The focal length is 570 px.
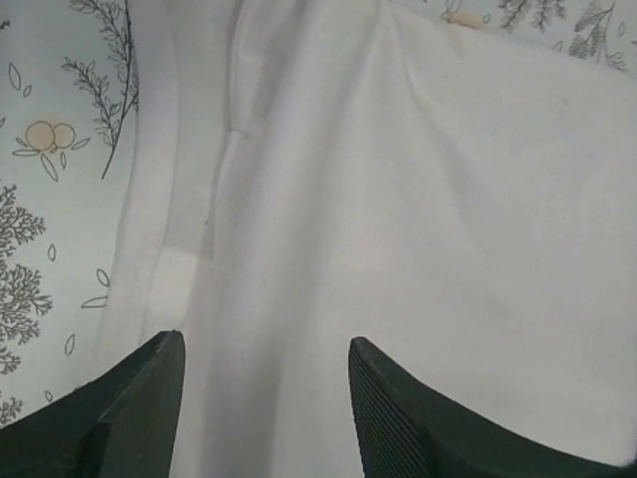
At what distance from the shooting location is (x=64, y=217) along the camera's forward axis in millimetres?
194

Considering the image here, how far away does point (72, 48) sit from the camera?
0.654 feet

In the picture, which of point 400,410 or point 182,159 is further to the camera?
point 182,159

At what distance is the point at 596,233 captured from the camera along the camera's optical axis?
22.3 centimetres

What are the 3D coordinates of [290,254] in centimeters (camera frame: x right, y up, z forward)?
(-0.9, -0.5, 18.5)

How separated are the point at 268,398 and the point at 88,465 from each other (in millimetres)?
113

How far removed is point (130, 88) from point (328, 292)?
0.337 ft

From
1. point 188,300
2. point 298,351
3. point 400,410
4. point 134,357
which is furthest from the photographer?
point 188,300

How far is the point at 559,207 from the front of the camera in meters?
0.222

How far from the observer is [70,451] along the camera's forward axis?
70 millimetres

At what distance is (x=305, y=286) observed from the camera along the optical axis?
0.186m

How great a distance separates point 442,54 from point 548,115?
0.053 meters

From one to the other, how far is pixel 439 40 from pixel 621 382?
142 mm

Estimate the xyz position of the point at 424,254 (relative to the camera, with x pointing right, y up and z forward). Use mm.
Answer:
(36, -6, 201)

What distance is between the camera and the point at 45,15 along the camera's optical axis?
19.7cm

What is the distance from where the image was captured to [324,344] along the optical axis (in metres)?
0.189

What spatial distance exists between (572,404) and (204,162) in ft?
0.516

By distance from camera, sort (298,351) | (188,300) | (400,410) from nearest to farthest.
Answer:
(400,410) < (298,351) < (188,300)

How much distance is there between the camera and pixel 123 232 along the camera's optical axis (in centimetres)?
20.1

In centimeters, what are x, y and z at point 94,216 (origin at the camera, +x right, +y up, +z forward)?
(-8.0, 0.8, 19.8)

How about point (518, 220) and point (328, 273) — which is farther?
point (518, 220)

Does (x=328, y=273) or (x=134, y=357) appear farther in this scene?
(x=328, y=273)

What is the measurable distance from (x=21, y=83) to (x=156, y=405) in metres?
0.137
